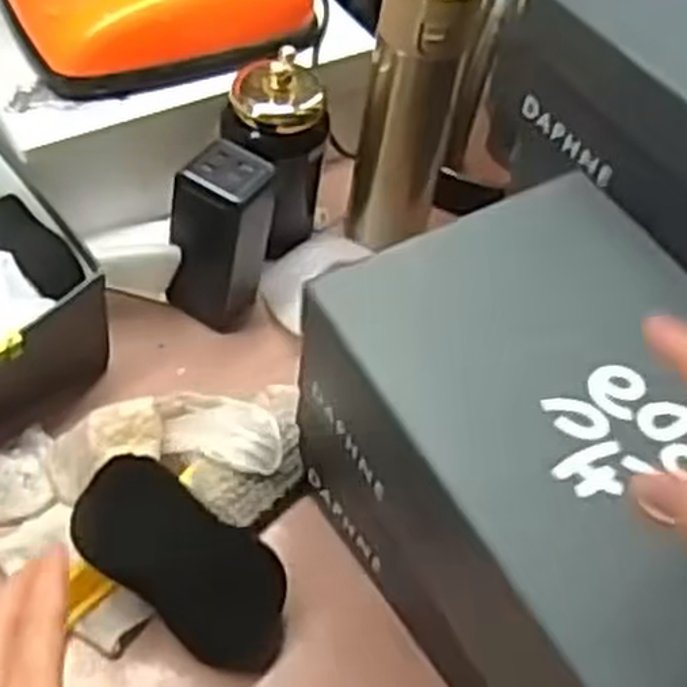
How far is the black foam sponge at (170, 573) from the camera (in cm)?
57.3
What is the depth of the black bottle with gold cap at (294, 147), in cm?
73.6
